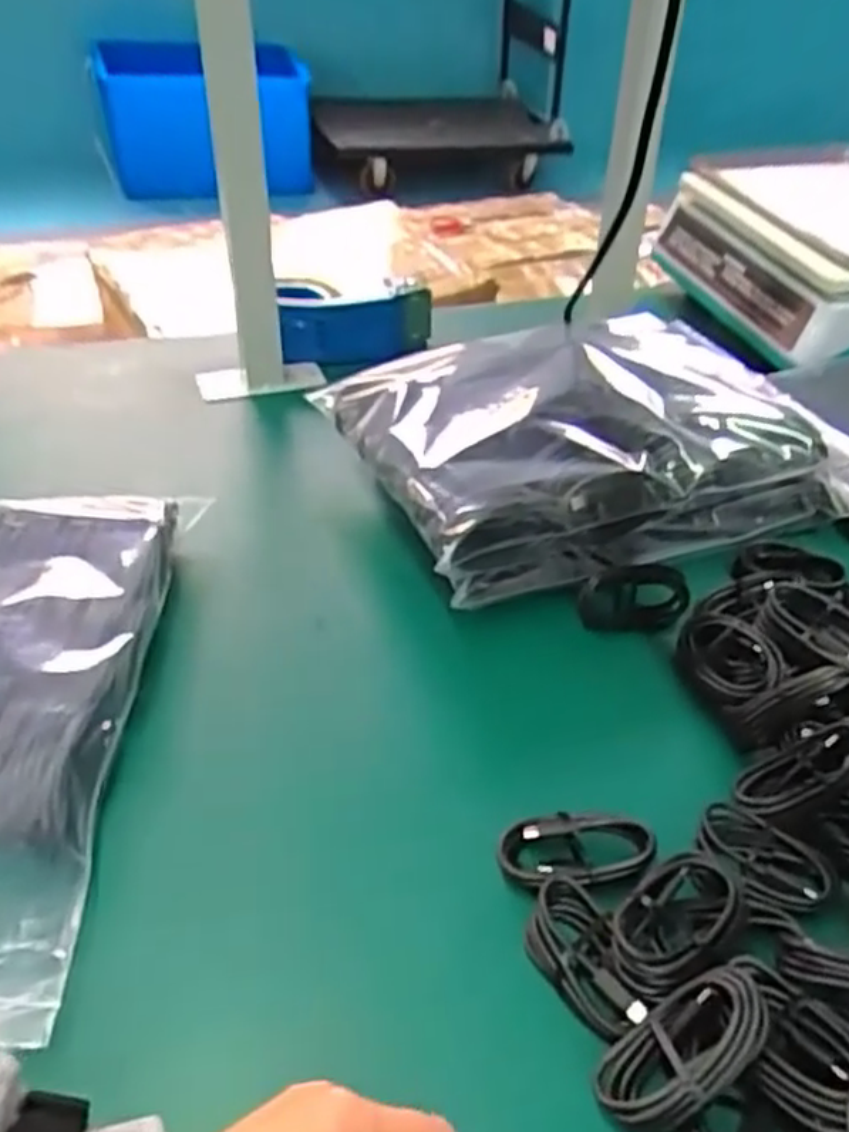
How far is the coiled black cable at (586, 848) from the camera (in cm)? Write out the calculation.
Edge pixels: (497, 857), (656, 842)
Actual size ≈ 7.8 cm
Apparent size = √((656 − 497)² + (857 − 842)²) = 160 px
Focal length ≈ 930 px
Distance = focal length × actual size / apparent size = 930 × 7.8 / 160 = 45.3 cm
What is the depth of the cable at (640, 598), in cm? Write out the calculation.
Edge pixels: (577, 598), (689, 598)
Actual size ≈ 7.3 cm
Apparent size = 689 − 577 = 112 px
Distance = focal length × actual size / apparent size = 930 × 7.3 / 112 = 60.6 cm
